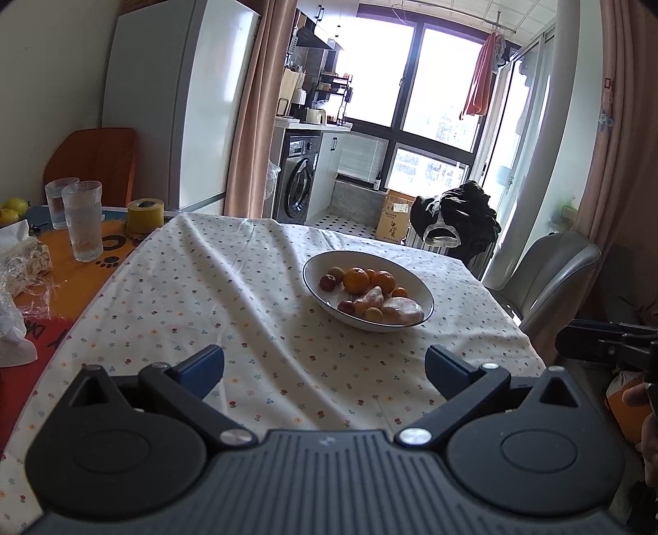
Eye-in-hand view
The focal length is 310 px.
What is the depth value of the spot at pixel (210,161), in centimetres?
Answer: 113.3 centimetres from the camera.
